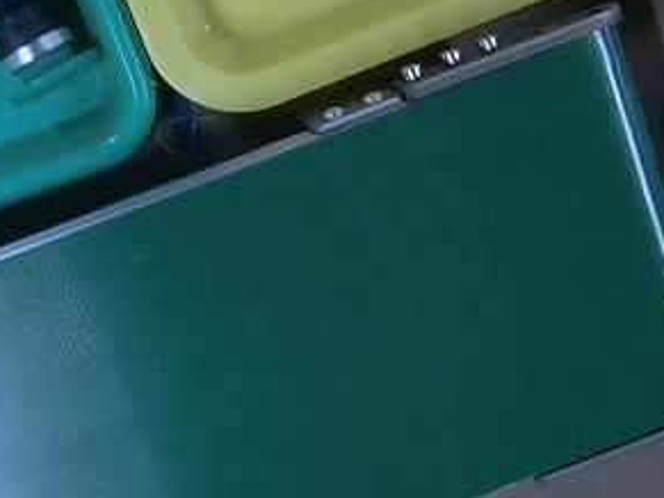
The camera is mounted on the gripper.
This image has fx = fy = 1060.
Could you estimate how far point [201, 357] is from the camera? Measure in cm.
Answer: 37.5 cm
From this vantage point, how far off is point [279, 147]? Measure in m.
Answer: 0.370 m
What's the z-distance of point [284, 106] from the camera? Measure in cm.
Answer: 42.5 cm
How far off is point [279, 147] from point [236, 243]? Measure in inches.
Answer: 1.4 in
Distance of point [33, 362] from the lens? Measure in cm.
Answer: 36.8 cm
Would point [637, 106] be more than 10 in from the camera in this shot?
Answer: yes
